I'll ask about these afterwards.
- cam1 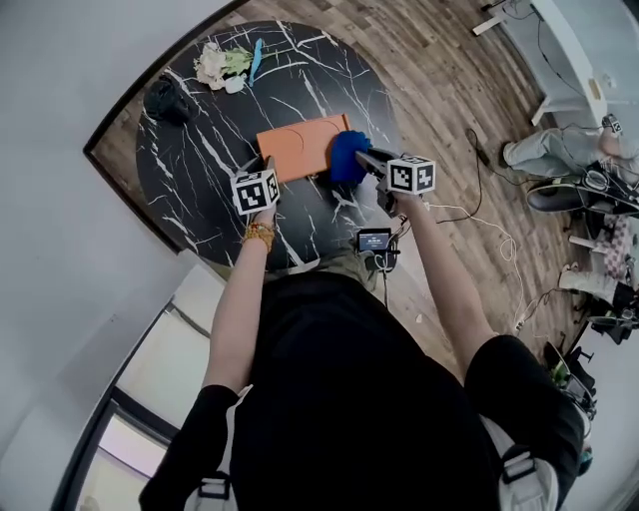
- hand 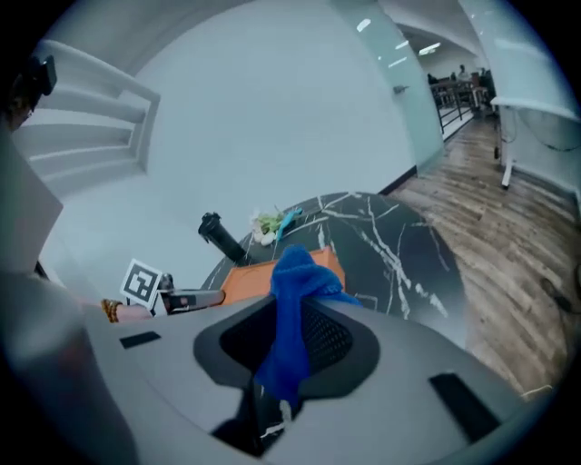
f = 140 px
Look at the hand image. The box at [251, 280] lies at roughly 10.5 inches from the camera.
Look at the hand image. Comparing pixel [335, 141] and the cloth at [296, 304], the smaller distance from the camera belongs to the cloth at [296, 304].
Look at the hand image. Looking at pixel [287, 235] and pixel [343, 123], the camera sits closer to pixel [287, 235].
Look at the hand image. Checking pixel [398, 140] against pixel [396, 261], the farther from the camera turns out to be pixel [398, 140].
